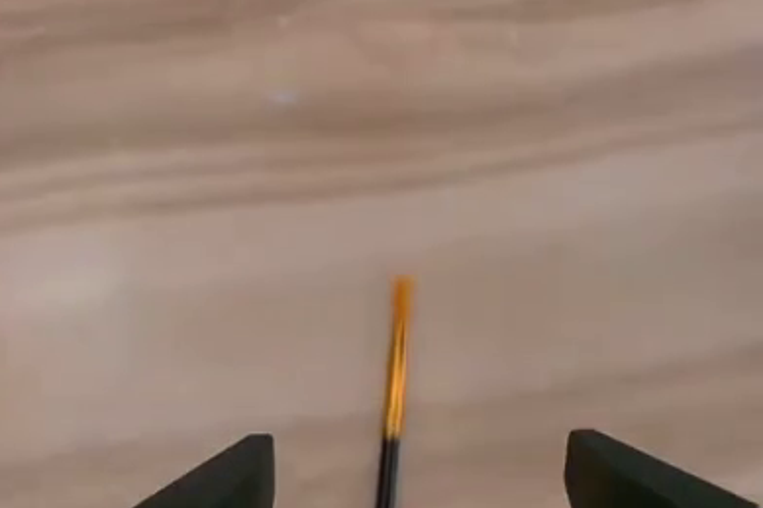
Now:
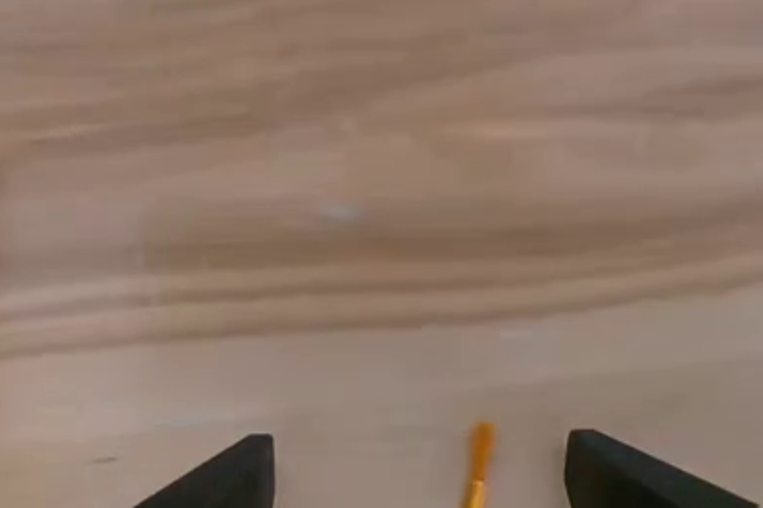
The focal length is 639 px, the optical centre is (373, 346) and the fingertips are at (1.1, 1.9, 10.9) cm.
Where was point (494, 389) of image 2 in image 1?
[408, 249]
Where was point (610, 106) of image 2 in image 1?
[490, 9]
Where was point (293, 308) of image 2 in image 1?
[245, 182]
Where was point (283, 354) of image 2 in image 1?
[238, 223]
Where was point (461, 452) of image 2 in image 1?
[385, 302]
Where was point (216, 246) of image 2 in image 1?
[180, 128]
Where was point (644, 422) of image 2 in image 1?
[527, 276]
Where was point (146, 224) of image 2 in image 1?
[119, 110]
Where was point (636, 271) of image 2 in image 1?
[514, 146]
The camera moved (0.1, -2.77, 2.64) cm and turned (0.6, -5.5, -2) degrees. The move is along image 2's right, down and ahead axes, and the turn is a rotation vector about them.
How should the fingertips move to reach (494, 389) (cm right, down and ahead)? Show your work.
Same point in image 1: (408, 249)
Lens distortion: small
With the camera's turn undone = (408, 249) rotated by (-0.6, 5.5, 2) degrees = (473, 257)
Parallax in y = 257 − 389 = -132 px
Pixels from centre = 257 − 346 = -89 px
Depth = (focal length × move down − pixels from centre × move ahead) ÷ parallax = (639 × (-2.77) − (-89) × 2.64) ÷ (-132) = (-1770.03 − (-234.96)) ÷ (-132) = -1535.07 ÷ (-132) = 11.6 cm
Right of the camera = (x − centre x) × depth ÷ focal length = (494 − 373) × 11.6 ÷ 639 = 2.2 cm
Down from the camera = (y − centre y) × depth ÷ focal length = (389 − 346) × 11.6 ÷ 639 = 0.8 cm
From the fingertips = (right, down, depth) − fingertips = (2.2, 0.8, 11.6) − (1.1, 1.9, 10.9) = (1.1, -1.1, 0.7) cm
Between the fingers? maybe
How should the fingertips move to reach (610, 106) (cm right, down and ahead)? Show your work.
Same point in image 1: (490, 9)
Lens distortion: small
With the camera's turn undone = (490, 9) rotated by (-0.6, 5.5, 2) degrees = (566, 15)
Parallax in y = 15 − 106 = -91 px
Pixels from centre = 15 − 346 = -331 px
Depth = (focal length × move down − pixels from centre × move ahead) ÷ parallax = (639 × (-2.77) − (-331) × 2.64) ÷ (-91) = (-1770.03 − (-873.84)) ÷ (-91) = -896.19 ÷ (-91) = 9.8 cm
Right of the camera = (x − centre x) × depth ÷ focal length = (610 − 373) × 9.8 ÷ 639 = 3.6 cm
Down from the camera = (y − centre y) × depth ÷ focal length = (106 − 346) × 9.8 ÷ 639 = -3.7 cm
From the fingertips = (right, down, depth) − fingertips = (3.6, -3.7, 9.8) − (1.1, 1.9, 10.9) = (2.5, -5.6, -1.1) cm
Between the fingers? no
